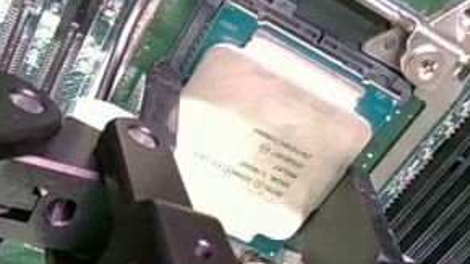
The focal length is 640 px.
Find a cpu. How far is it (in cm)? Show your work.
Location: (277, 133)
Endpoints: (182, 89), (346, 170)
Apparent size = √((346 − 182)² + (170 − 89)²) = 183 px
Physical size ≈ 4.3 cm
Depth = focal length × physical size ÷ apparent size = 640 × 4.3 ÷ 183 = 15.0 cm
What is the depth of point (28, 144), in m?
0.101
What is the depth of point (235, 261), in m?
0.088
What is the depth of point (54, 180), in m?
0.104
